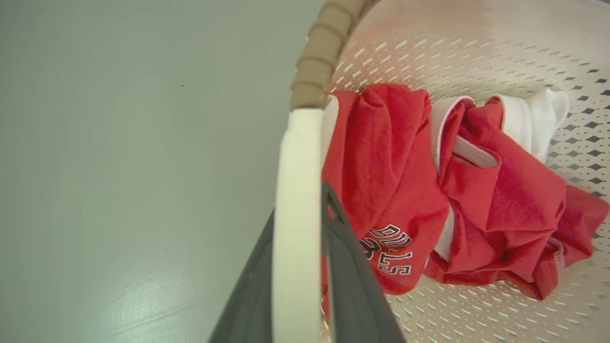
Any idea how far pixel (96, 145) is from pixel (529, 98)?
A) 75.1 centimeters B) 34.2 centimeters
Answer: B)
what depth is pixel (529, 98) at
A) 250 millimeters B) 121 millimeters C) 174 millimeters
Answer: C)
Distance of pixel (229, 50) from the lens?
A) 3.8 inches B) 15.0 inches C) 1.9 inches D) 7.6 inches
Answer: D)
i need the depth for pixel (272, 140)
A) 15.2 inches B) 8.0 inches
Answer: B)
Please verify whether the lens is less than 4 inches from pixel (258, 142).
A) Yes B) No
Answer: B)
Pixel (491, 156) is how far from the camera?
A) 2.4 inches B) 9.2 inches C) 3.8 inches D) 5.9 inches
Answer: D)
